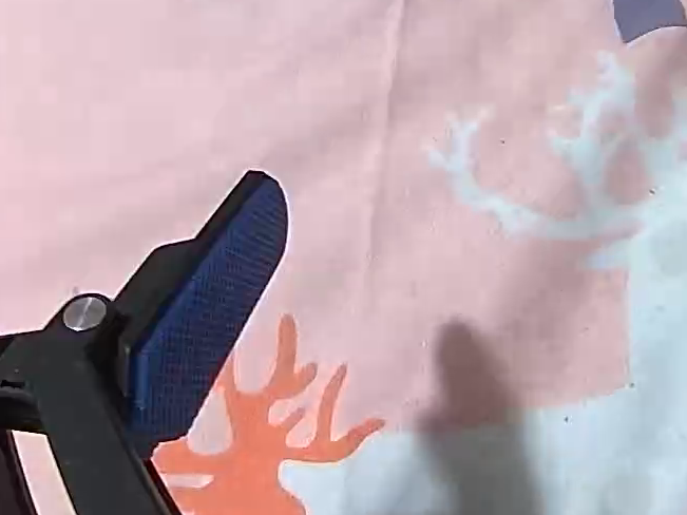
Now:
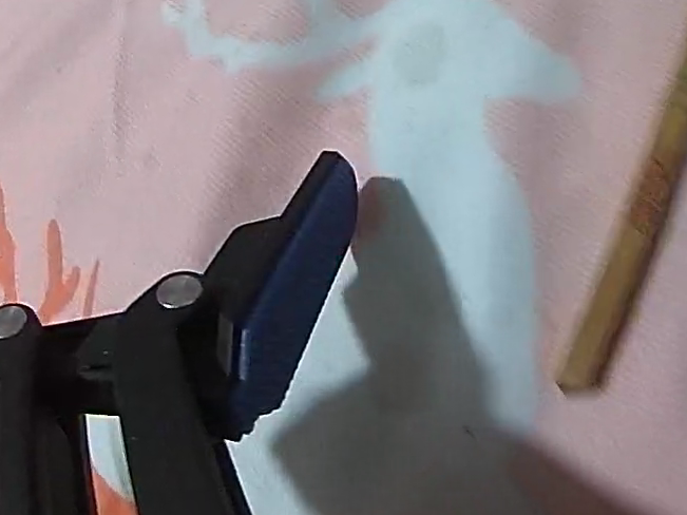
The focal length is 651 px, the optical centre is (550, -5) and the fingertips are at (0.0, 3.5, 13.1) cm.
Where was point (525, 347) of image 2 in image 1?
out of view
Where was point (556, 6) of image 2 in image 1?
out of view
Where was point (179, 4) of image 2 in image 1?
[444, 147]
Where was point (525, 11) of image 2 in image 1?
out of view
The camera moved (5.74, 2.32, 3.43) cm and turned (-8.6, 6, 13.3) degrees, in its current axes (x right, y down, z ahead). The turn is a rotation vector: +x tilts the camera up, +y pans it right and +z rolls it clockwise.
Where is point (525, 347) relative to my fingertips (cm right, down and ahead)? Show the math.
Same point in image 1: out of view, so can't triangulate
Depth ~ 10.6 cm
Right of the camera ~ -0.5 cm
Down from the camera ~ 6.4 cm
From the fingertips = (right, down, depth) - fingertips = (-0.5, 6.4, 10.6) - (0.0, 3.5, 13.1) = (-0.5, 2.9, -2.5) cm
Would the fingertips close on that exact spot? no
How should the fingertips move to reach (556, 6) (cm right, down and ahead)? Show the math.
Same point in image 1: out of view, so can't triangulate
Depth ~ 14.8 cm
Right of the camera = (x - centre x) * depth / focal length = (556 - 550) * 14.8 / 651 = 0.1 cm
Down from the camera = (y - centre y) * depth / focal length = (6 - (-5)) * 14.8 / 651 = 0.3 cm
From the fingertips = (right, down, depth) - fingertips = (0.1, 0.3, 14.8) - (0.0, 3.5, 13.1) = (0.1, -3.2, 1.7) cm
Would the fingertips close on that exact spot? no
